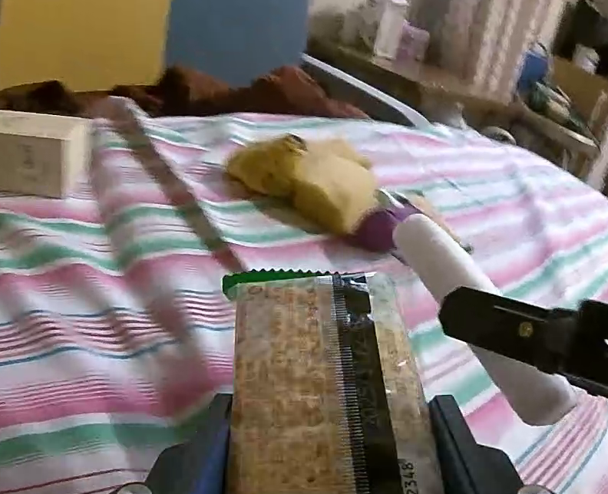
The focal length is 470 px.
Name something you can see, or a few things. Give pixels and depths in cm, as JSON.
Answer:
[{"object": "cluttered desk", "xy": [543, 113], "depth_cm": 173.5}, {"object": "counter", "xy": [52, 327], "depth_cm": 21.7}, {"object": "cracker packet", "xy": [332, 450], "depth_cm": 9.5}]

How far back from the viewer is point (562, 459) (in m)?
0.216

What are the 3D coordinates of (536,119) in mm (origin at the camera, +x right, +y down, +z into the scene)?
(938, -536, 1704)

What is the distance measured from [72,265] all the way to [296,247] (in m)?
0.160

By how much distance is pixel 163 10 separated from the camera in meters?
0.911

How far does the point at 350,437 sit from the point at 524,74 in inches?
86.50

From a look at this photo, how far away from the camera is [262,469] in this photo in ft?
0.304

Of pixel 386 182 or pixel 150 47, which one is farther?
pixel 150 47

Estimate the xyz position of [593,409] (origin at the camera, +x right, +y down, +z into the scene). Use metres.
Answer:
(0.191, 0.105, 0.256)

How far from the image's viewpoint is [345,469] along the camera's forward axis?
0.091 m

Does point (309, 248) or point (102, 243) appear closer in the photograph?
point (102, 243)

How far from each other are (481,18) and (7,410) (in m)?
1.742

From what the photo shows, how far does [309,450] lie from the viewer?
9.6cm

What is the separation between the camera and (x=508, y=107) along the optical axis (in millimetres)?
1328

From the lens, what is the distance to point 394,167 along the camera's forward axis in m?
0.560

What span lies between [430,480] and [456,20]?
1748mm

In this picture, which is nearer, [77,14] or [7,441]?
[7,441]

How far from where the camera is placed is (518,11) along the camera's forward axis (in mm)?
1546
